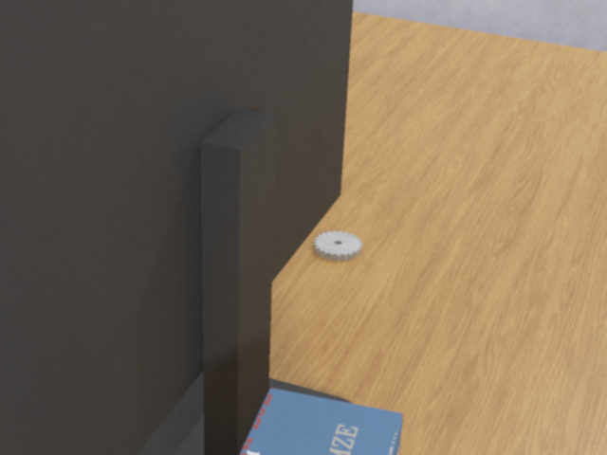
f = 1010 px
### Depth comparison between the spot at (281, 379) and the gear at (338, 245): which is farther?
gear at (338, 245)

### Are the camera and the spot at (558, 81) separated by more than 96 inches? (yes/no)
no

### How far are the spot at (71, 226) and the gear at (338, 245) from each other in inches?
22.5

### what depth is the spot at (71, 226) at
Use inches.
18.6

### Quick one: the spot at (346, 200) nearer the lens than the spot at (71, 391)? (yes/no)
no

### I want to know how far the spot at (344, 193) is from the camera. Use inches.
45.0

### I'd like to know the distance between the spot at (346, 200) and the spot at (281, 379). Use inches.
13.0

